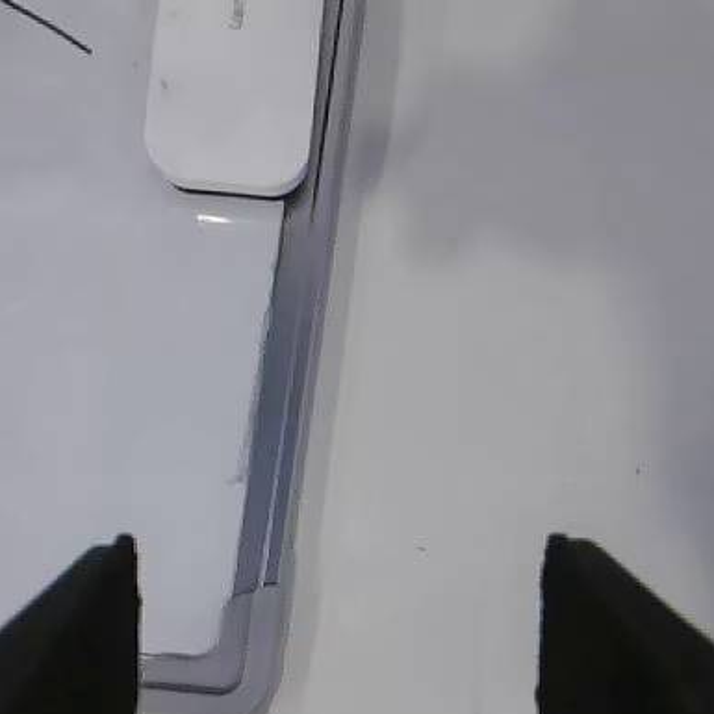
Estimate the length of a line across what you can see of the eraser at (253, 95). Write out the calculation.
Real size ≈ 6.0 cm
Edges: (149, 87), (314, 100)
Size in pixels = √((314 − 149)² + (100 − 87)²) = 166 px
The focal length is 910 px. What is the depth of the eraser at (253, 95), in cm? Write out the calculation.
Distance from the camera = focal length × real size ÷ size in pixels = 910 × 6.0 ÷ 166 = 32.9 cm
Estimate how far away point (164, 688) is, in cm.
31.7
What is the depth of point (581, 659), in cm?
10.5
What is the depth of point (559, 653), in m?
0.11
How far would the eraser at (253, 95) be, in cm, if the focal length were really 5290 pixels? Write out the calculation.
Distance from the camera = focal length × real size ÷ size in pixels = 5290 × 6.0 ÷ 166 = 191.2 cm
